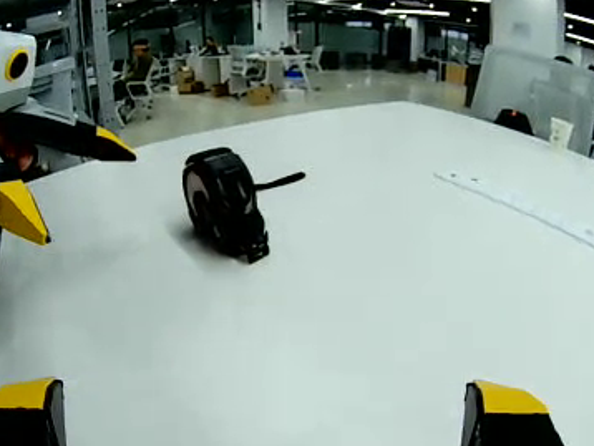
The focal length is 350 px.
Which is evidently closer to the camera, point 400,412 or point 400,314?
point 400,412

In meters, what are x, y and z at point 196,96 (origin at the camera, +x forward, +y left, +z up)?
(4.967, 1.512, 1.932)

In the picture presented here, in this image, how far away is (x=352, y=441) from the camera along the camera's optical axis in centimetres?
16.1

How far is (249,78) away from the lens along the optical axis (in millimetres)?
4719

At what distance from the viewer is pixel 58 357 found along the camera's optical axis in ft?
0.634

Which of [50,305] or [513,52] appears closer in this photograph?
[50,305]

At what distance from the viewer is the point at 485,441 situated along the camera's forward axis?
69 mm

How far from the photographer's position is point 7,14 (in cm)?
76.1

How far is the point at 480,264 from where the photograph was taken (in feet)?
0.994

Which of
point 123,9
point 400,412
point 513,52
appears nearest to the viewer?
point 400,412

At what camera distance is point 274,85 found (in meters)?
4.728

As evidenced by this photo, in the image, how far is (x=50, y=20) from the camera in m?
1.491

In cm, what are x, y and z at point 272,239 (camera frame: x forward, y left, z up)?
(33.9, 2.3, -1.6)

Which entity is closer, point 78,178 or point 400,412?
point 400,412

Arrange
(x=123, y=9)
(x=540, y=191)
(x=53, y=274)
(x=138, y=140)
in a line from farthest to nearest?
(x=123, y=9), (x=138, y=140), (x=540, y=191), (x=53, y=274)

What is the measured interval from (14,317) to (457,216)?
0.469 metres

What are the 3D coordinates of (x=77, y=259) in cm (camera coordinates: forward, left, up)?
(29.9, 21.7, -3.8)

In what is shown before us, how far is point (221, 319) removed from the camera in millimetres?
243

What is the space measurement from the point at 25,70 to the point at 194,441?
0.974ft

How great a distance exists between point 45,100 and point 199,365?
1.147 m

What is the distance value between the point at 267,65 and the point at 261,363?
16.577 feet

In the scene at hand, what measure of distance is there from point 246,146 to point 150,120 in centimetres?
385.2

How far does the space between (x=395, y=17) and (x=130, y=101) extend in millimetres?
4489
